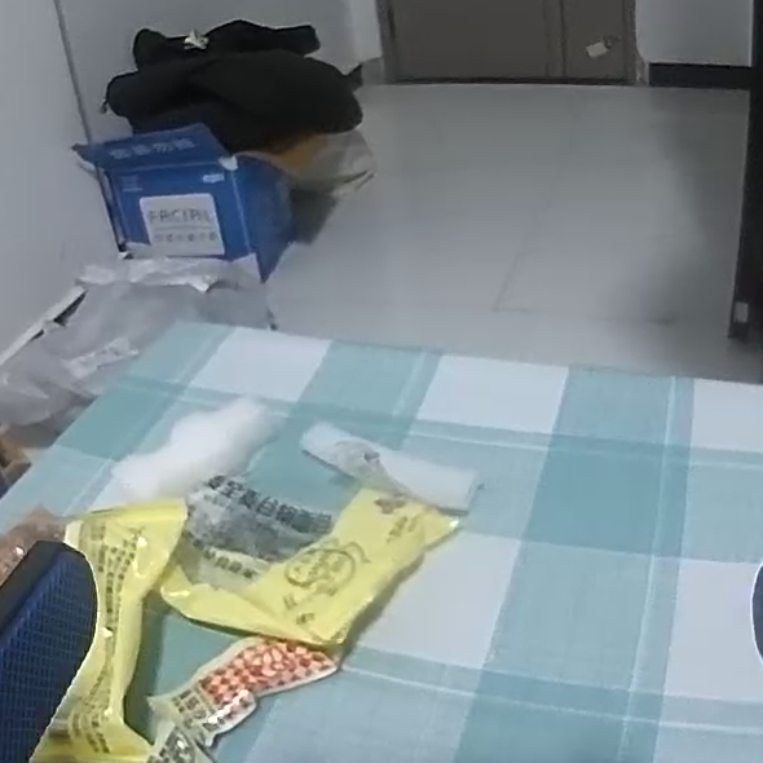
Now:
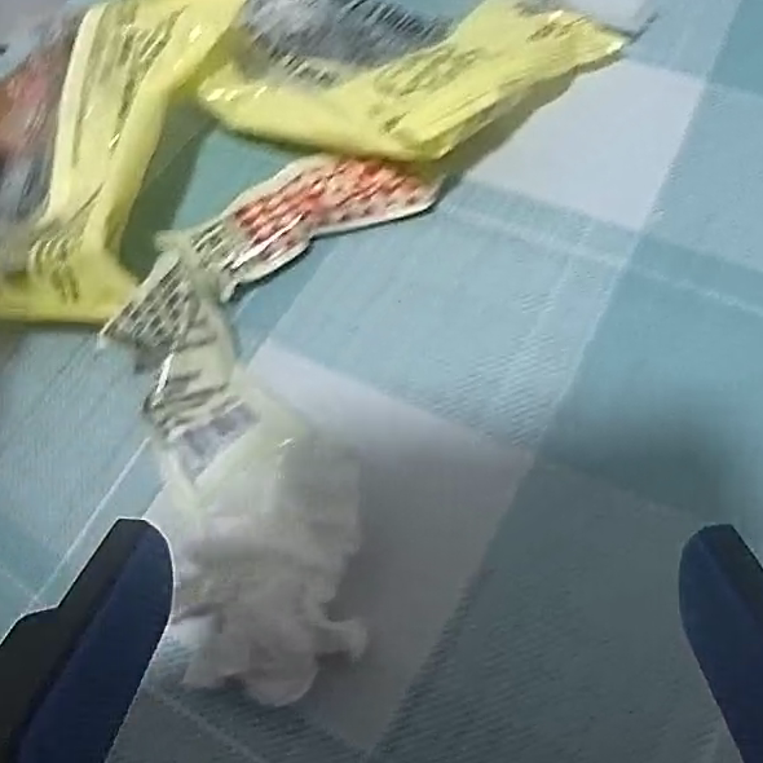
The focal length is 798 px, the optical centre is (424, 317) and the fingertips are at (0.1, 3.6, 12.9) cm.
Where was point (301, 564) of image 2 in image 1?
out of view
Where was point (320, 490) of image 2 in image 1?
out of view
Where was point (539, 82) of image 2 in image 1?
[401, 570]
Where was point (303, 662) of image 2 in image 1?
out of view
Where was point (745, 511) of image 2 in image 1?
out of view
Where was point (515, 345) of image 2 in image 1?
[407, 759]
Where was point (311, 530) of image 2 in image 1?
out of view
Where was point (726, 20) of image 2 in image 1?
[535, 479]
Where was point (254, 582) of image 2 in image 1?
out of view
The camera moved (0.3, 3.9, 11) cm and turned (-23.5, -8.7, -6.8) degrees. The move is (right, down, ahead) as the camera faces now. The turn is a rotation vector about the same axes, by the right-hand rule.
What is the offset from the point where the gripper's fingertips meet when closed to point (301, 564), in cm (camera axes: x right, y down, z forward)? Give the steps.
Same point in image 1: out of view, so can't triangulate
Depth by eye ≈ 14.5 cm
Right of the camera ≈ -2.3 cm
Down from the camera ≈ 4.7 cm
Offset = (right, down, depth) − fingertips = (-2.3, 4.7, 14.5) − (0.1, 3.6, 12.9) = (-2.4, 1.1, 1.6) cm
Between the fingers? maybe
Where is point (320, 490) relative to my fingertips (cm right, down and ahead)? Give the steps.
Same point in image 1: out of view, so can't triangulate
Depth by eye ≈ 15.7 cm
Right of the camera = (x − centre x) × depth / focal length = (320 − 424) × 15.7 / 798 = -2.0 cm
Down from the camera = (y − centre y) × depth / focal length = (490 − 317) × 15.7 / 798 = 3.4 cm
Offset = (right, down, depth) − fingertips = (-2.0, 3.4, 15.7) − (0.1, 3.6, 12.9) = (-2.1, -0.2, 2.8) cm
Between the fingers? no
